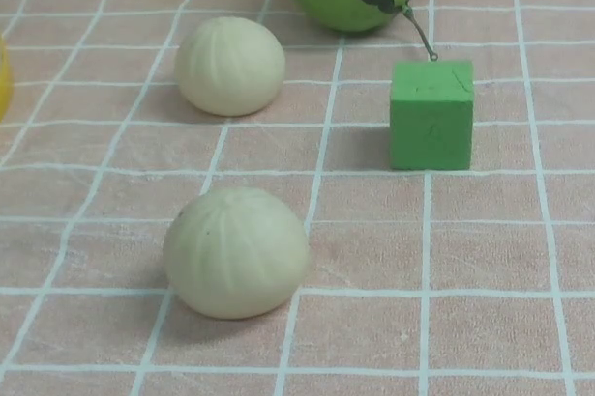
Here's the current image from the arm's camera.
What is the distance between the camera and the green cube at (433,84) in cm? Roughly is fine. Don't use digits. Thirty-nine centimetres.
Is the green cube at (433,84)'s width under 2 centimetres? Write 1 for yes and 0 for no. 0
